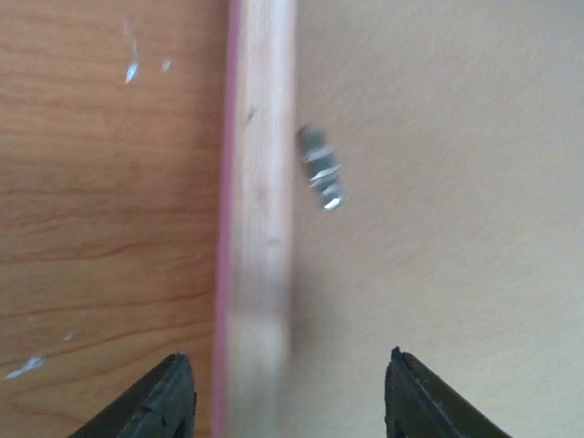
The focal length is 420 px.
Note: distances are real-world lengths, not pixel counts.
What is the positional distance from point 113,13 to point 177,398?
10.5cm

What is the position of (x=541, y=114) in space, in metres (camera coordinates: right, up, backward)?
(0.094, 0.039, -0.161)

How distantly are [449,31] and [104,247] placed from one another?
0.135 metres

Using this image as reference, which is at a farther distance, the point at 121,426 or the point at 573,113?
the point at 573,113

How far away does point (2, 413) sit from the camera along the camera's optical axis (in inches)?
3.93

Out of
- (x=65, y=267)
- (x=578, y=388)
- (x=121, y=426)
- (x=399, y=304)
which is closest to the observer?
(x=121, y=426)

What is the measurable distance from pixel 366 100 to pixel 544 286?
3.66 inches

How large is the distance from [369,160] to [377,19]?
0.048m

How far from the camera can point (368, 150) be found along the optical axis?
0.445ft

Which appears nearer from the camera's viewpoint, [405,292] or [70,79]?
[70,79]

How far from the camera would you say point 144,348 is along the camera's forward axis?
11.2 centimetres

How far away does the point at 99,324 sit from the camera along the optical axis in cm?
10.9

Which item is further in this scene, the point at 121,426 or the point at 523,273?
the point at 523,273

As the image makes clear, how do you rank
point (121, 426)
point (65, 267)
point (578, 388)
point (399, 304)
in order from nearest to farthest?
point (121, 426) → point (65, 267) → point (399, 304) → point (578, 388)

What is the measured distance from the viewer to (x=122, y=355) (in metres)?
0.110

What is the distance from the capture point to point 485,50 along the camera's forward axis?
15.5cm

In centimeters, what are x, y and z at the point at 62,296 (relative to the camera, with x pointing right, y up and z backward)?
(-5.9, -2.0, -10.7)

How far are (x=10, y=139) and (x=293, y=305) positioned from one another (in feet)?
0.288

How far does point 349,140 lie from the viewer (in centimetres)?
13.4

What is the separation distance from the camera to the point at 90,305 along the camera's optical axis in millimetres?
109

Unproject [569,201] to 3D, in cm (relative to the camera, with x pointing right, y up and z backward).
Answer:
(10.5, 0.7, -16.1)

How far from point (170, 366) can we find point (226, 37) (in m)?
0.097

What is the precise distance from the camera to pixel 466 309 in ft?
0.461
